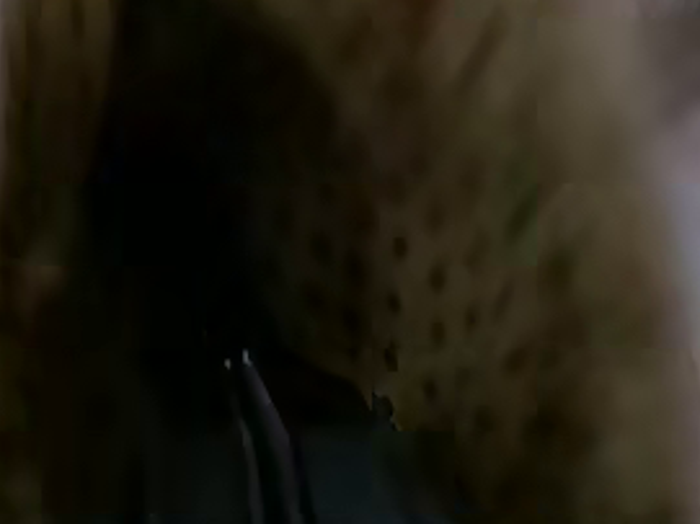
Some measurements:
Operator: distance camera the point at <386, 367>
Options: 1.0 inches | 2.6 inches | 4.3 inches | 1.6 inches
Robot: 4.3 inches
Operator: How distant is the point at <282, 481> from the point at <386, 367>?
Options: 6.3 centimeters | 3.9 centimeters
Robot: 3.9 centimeters
